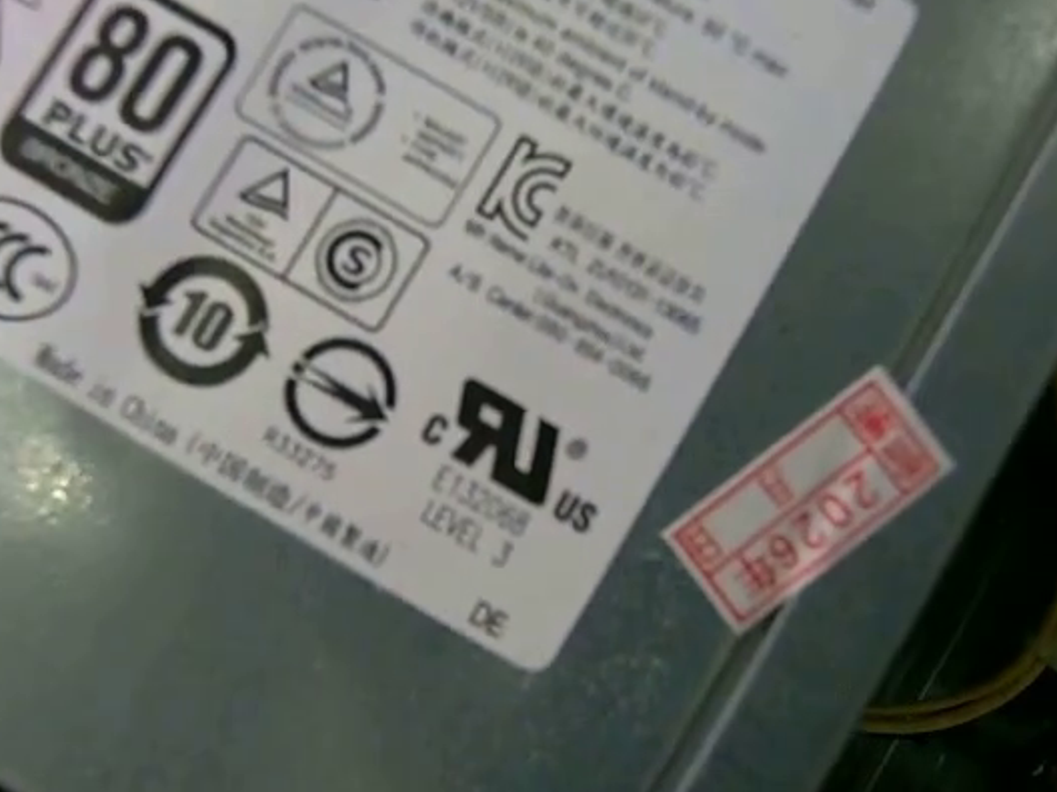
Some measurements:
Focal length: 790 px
Question: How long is the red sticker at (805, 499) in actual size, in centimetres? Tell me briefly.
Answer: About 1.5 cm, I think.

Question: how far away is the grey power supply at (313, 715) from the camera in this shot
I need it in centimetres. Tell me briefly.
Answer: About 4.2 cm from the camera.

